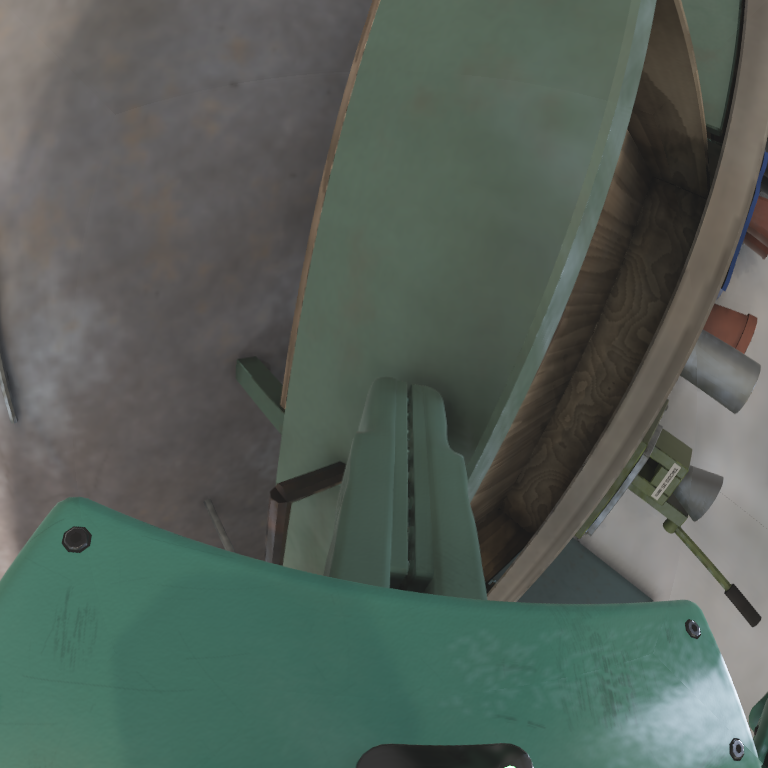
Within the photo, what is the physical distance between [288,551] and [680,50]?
1.332 ft

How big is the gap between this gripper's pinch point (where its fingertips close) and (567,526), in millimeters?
362

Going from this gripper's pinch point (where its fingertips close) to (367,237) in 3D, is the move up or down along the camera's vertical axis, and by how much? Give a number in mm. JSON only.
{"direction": "up", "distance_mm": 56}

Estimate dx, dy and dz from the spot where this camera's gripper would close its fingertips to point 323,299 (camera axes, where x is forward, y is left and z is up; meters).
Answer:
(0.025, 0.033, 0.037)

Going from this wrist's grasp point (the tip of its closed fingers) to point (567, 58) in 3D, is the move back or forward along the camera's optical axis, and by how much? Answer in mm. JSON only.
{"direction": "back", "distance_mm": 70}

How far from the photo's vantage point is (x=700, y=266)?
10.25 inches

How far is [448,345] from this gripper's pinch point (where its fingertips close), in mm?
27

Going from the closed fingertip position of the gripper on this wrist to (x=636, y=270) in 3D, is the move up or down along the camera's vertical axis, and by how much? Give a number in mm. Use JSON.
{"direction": "up", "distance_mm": 163}

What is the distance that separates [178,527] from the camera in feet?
3.793

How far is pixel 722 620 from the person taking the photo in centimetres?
67.2

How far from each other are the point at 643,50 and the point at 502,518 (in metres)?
0.747

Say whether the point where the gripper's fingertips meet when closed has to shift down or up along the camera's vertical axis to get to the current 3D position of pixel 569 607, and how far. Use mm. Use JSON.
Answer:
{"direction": "down", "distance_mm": 33}

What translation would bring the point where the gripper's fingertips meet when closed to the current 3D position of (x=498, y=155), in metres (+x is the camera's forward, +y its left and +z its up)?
(-0.046, -0.027, 0.067)

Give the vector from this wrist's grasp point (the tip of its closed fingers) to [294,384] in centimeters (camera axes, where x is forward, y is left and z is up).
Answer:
(5.5, 5.2, -0.1)

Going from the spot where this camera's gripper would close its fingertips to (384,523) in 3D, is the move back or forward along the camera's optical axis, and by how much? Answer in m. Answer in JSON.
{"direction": "back", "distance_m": 0.075}

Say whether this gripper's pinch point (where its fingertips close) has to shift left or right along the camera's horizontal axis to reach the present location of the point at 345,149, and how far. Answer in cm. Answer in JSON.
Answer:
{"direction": "left", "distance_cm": 2.2}

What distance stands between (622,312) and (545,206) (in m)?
0.519

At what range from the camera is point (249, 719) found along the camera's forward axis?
0.027 metres

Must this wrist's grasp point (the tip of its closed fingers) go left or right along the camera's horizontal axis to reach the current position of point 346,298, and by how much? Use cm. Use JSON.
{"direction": "left", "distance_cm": 2.1}

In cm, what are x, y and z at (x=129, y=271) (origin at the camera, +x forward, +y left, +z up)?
(69.1, 53.1, 23.5)
